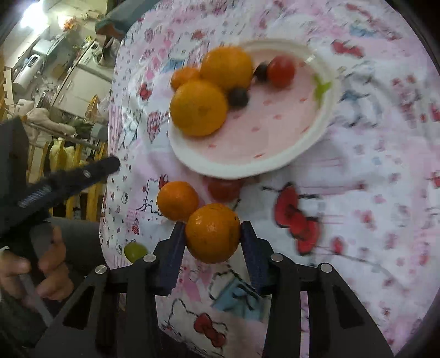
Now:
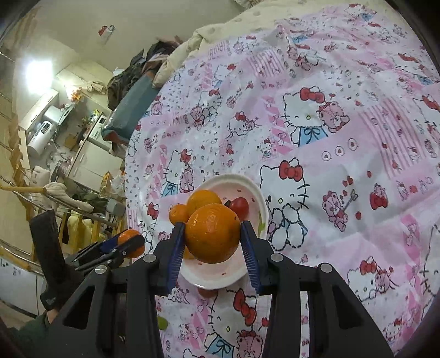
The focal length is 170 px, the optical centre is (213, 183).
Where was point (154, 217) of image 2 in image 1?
[145, 98]
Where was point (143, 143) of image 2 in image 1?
[143, 34]
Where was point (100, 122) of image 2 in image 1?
[92, 47]
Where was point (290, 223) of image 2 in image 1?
[357, 97]
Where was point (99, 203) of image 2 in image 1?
[83, 128]
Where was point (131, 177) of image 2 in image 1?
[122, 69]
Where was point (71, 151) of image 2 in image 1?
[58, 80]
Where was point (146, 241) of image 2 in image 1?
[129, 131]
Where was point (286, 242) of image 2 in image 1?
[358, 116]
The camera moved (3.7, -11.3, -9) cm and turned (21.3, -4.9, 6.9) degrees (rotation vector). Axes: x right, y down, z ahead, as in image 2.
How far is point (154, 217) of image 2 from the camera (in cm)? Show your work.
Match in image 1: (145, 98)
Lens distortion: too large to triangulate
Depth ≈ 38.5 cm
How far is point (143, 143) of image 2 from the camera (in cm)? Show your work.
Match in image 1: (143, 34)
Lens distortion: too large to triangulate
Depth ≈ 53.1 cm
